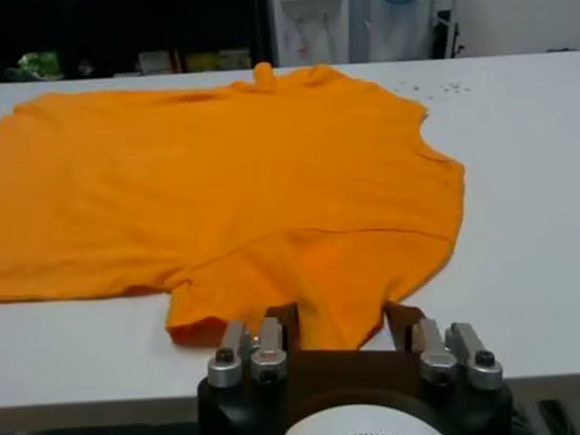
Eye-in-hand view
> Which is the far one, the spot at (488, 237) or the spot at (430, 112)?
a: the spot at (488, 237)
b: the spot at (430, 112)
b
> i need the depth for the spot at (84, 248)
a: 298 mm
b: 151 mm
a
> how much further is the spot at (316, 100) than the spot at (6, 338) from the cam
a: 2480 mm
b: 1196 mm
c: 577 mm
d: 278 mm
d
> need distance the spot at (488, 237) to the spot at (6, 338)
a: 312 mm
b: 159 mm
a
> Let me know the depth of the spot at (93, 305).
a: 254 mm
b: 523 mm
c: 124 mm
d: 60 mm
a
